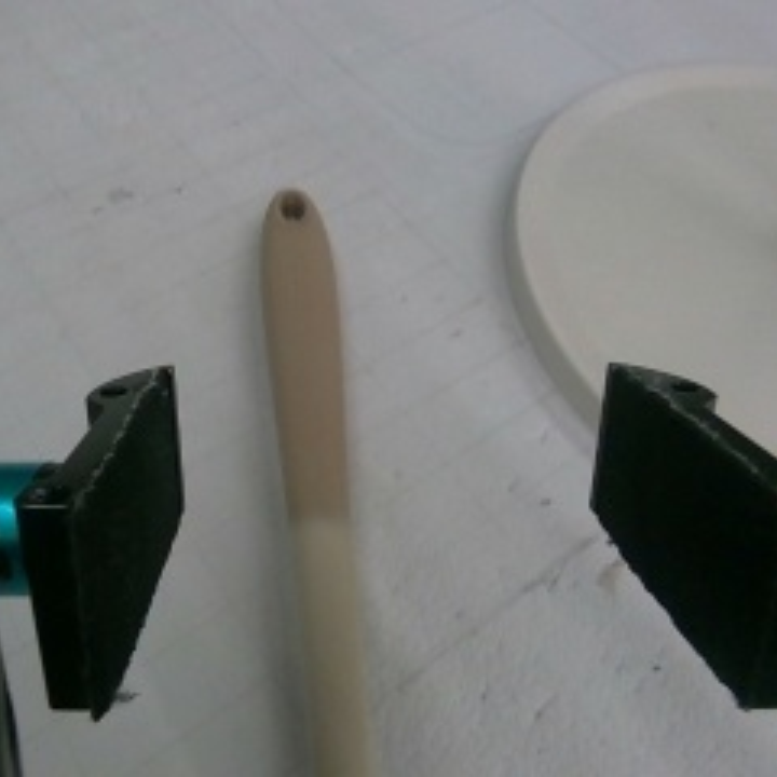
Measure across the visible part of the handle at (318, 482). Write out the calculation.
Physical size ≈ 1.6 cm
Edges: (286, 486), (347, 480)
Size in the image = √((347 − 286)² + (486 − 480)²) = 61 px
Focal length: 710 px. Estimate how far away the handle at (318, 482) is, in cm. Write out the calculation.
Depth = focal length × physical size / size in the image = 710 × 1.6 / 61 = 18.6 cm
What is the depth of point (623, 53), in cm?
30.2
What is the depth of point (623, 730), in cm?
16.5
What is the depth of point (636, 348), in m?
0.205
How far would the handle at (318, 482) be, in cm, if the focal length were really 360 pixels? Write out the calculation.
Depth = focal length × physical size / size in the image = 360 × 1.6 / 61 = 9.4 cm
